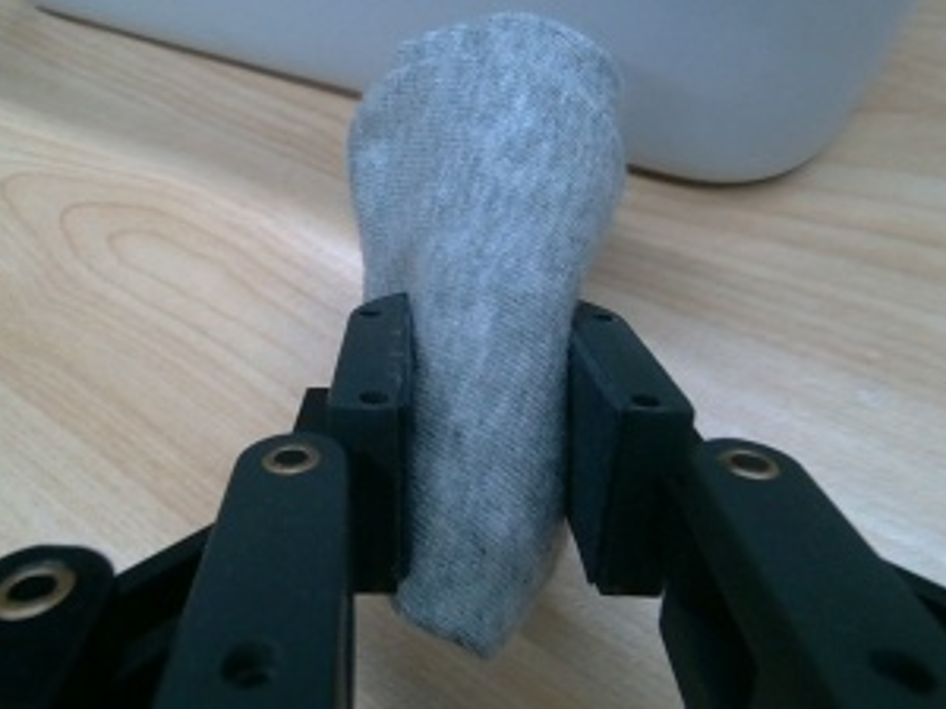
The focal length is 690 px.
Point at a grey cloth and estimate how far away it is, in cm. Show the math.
Position in the image: (484, 146)
Edges: (487, 20), (487, 653)
Size in the image = 653 - 20 = 633 px
True size ≈ 8.4 cm
Distance from the camera = focal length × true size / size in the image = 690 × 8.4 / 633 = 9.2 cm
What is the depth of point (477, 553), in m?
0.083
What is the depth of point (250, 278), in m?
0.170
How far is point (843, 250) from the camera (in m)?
0.151
